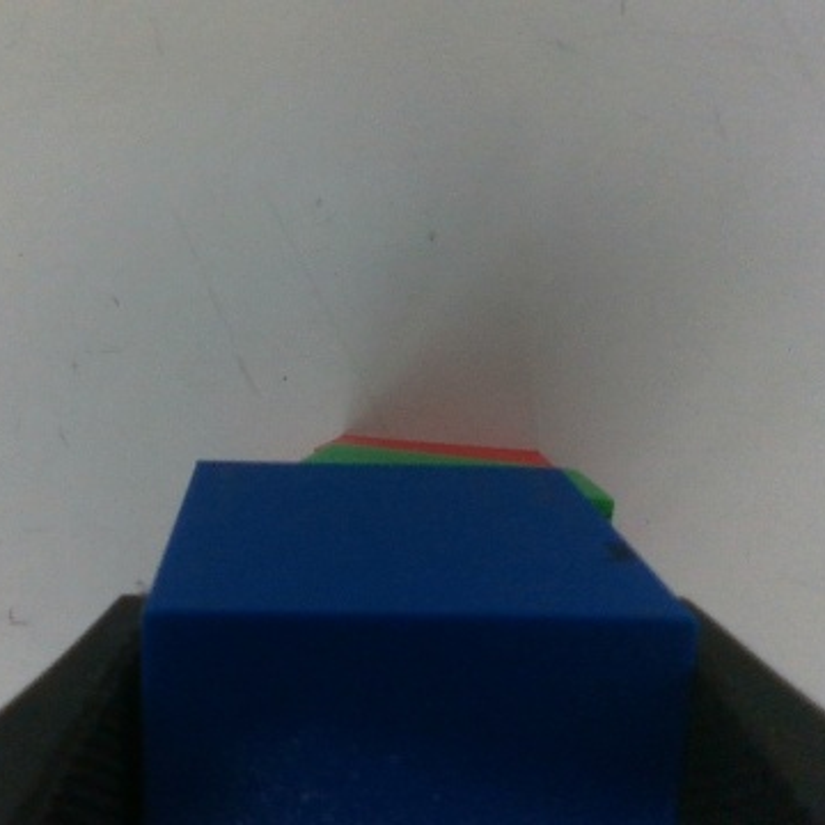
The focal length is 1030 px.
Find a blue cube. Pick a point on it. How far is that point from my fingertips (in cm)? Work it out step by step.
Where the fingertips would meet: pixel (383, 697), depth: about 11.9 cm
Blue cube: pixel (418, 642), depth: about 11.3 cm
Ahead = object depth - fingertip depth = 11.3 - 11.9 = -0.6 cm
Right of the fingertips: about 0.3 cm
Down from the fingertips: about -0.8 cm
Straight-line distance = sqrt(ahead^2 + right^2 + down^2) = sqrt((-0.6)^2 + 0.3^2 + (-0.8)^2) = 1.0 cm
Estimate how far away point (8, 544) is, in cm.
25.9
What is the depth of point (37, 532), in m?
0.259
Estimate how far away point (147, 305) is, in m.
0.258
